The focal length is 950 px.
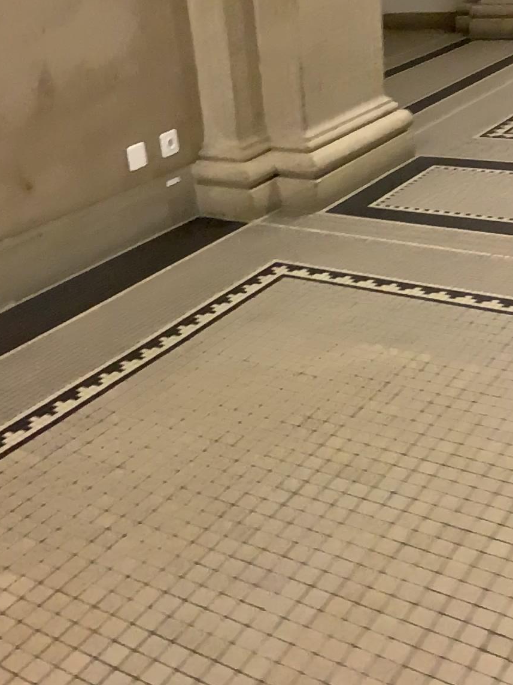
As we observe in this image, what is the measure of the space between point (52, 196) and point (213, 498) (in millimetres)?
1490

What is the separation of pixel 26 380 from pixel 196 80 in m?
1.53

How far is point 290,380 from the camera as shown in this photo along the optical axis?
2.34 m

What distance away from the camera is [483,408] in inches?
83.7

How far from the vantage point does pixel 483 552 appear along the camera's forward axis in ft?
5.55

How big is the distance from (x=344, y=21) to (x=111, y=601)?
8.48 ft

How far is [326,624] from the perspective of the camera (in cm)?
157

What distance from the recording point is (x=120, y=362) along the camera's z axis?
252 cm

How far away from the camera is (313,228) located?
335 cm

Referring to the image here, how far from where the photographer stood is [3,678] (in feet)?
5.06

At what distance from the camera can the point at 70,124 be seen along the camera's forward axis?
306cm

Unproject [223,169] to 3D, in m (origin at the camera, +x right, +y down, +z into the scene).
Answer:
(-0.12, -0.64, 3.51)

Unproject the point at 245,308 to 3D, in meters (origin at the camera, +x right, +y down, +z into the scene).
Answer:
(-0.03, -0.10, 2.77)

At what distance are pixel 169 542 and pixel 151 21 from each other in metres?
2.09

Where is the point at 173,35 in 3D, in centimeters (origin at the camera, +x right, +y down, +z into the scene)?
(-29, -109, 339)

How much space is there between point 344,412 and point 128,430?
50 centimetres

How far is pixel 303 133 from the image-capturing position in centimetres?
363
